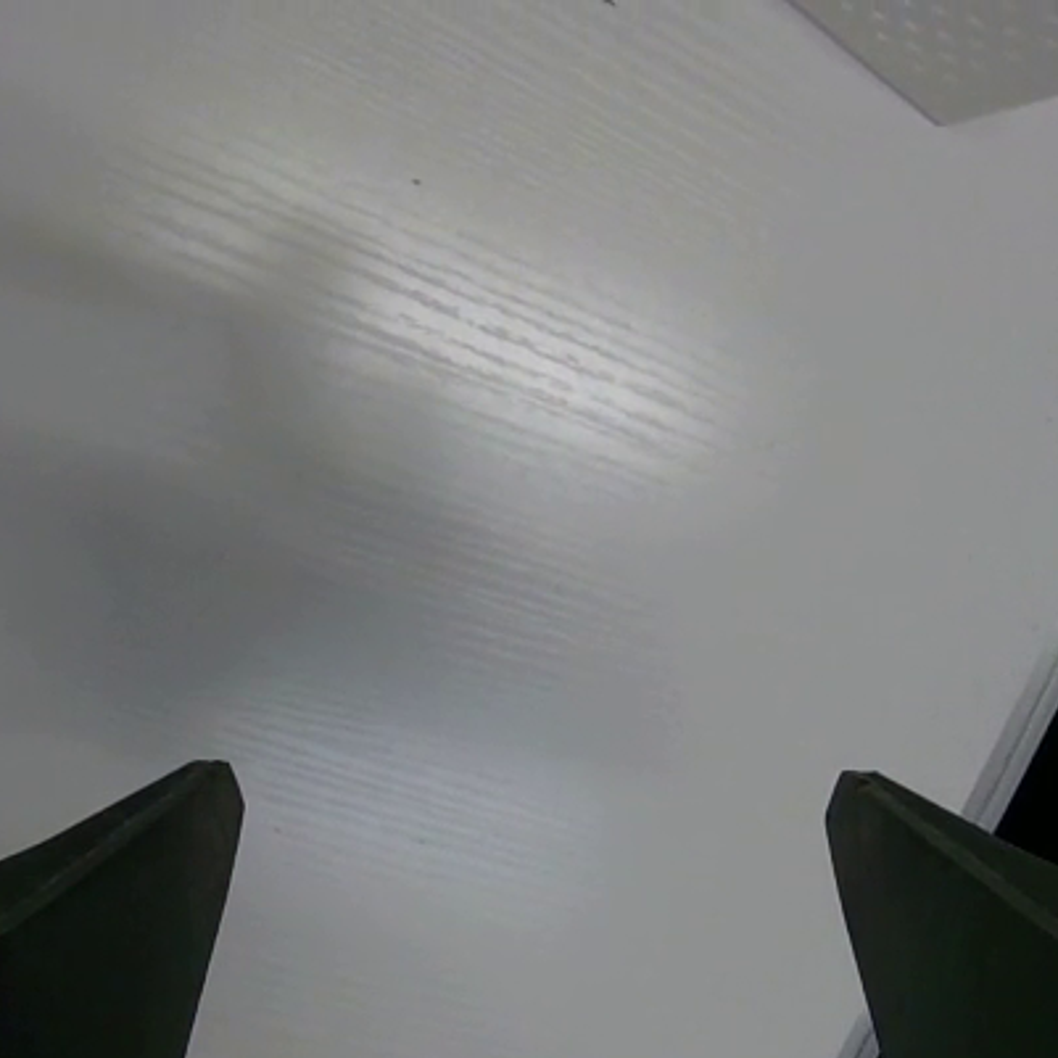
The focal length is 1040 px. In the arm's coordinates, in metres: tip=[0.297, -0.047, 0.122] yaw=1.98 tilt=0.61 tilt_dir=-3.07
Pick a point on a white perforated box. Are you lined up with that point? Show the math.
White perforated box: pixel (961, 59)
Where the gripper would land if lowered straight down: (413, 583)
Offset right in the picture ≈ 0.128 m
Offset up in the picture ≈ 0.127 m
Picture right, in the arm's axes = (cos(yaw), sin(yaw)) = (cos(1.98), sin(1.98)) = (-0.398, 0.917)
Picture up, in the arm's axes = (-sin(yaw), cos(yaw)) = (-0.917, -0.398)
Move = offset right × picture right + offset up × picture up = 0.128 × (-0.398, 0.917) + 0.127 × (-0.917, -0.398) = (-0.167, 0.067) m
New position = tip + move = (0.297, -0.047) + (-0.167, 0.067) = (0.130, 0.020) m
Length of the move = √((-0.167)² + 0.067²) = 0.180 m
Lined up (within 0.02 m)? 0.180 ≥ 0.02, so no
